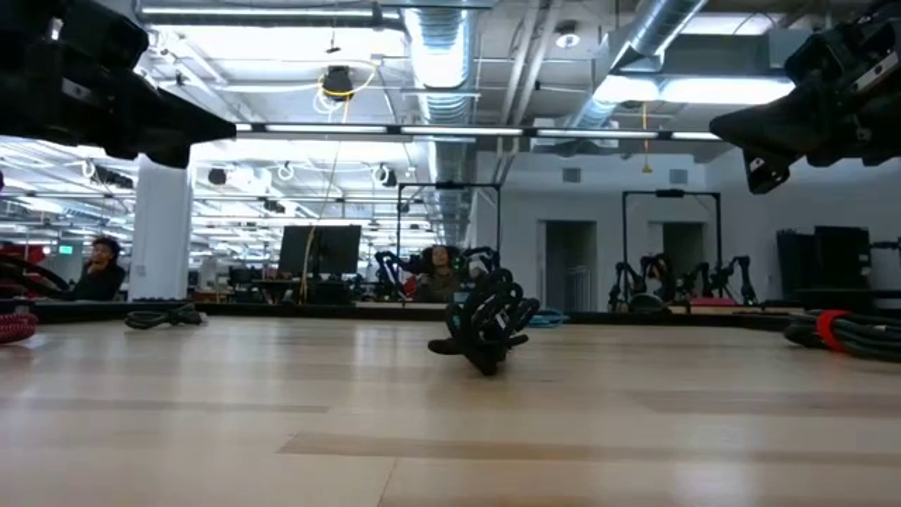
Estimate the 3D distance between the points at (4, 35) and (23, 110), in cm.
13.6
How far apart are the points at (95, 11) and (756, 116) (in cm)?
52.3
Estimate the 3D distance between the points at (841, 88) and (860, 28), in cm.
5.5
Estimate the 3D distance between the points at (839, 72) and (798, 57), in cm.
4.1
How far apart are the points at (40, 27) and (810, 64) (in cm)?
64.5
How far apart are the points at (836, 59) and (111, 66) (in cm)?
59.3
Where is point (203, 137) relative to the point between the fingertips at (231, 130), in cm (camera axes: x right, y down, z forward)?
-1.8, 0.9, -1.1
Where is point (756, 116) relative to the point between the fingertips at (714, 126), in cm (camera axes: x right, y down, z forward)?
2.5, -0.4, -1.5
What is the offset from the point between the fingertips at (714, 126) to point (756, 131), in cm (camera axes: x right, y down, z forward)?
2.4, 0.9, -1.8
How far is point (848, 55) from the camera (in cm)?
36.8
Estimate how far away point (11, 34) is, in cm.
35.5
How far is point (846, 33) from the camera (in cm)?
36.6
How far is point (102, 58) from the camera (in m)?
0.362
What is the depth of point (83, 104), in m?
0.324
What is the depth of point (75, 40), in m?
0.348
